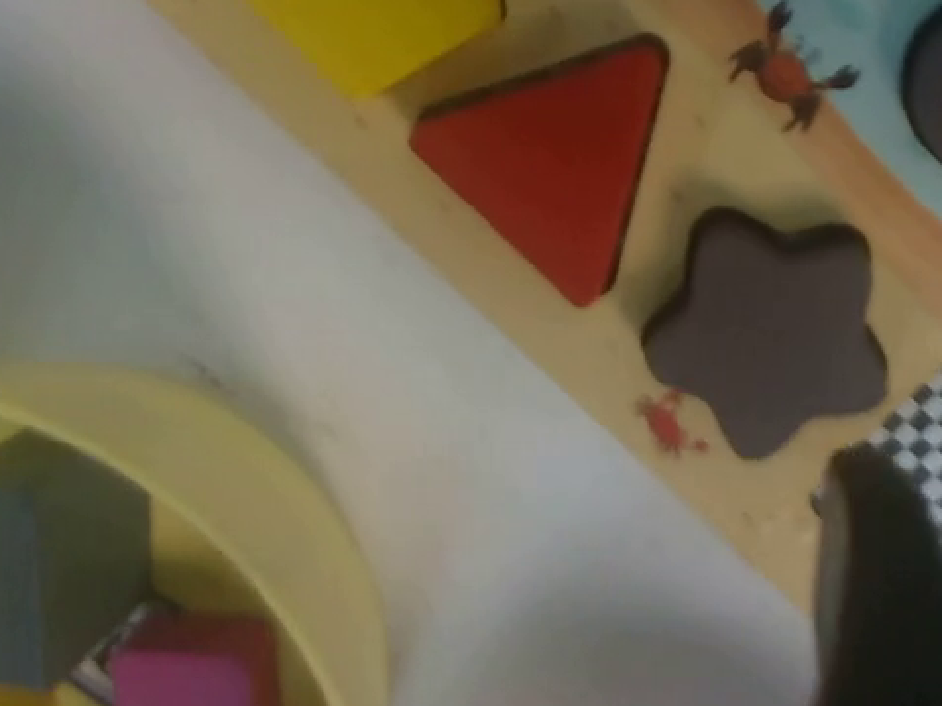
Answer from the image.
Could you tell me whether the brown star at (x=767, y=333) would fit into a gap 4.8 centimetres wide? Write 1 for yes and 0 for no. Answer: 1
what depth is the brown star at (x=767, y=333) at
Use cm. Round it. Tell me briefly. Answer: The camera is separated from the brown star at (x=767, y=333) by 17 centimetres.
